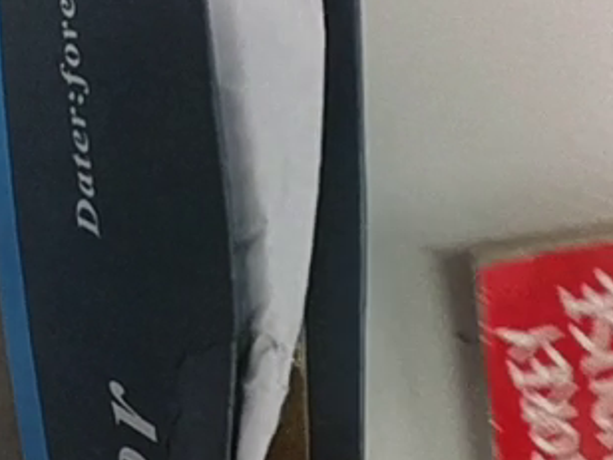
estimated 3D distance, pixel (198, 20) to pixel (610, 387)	0.175 metres
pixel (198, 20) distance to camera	0.075 metres
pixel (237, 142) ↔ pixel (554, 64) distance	0.160 metres
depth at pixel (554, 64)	0.204 metres
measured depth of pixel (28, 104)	0.095 metres
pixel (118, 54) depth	0.082 metres
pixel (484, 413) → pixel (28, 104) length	0.184 metres
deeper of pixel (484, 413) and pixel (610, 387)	pixel (484, 413)
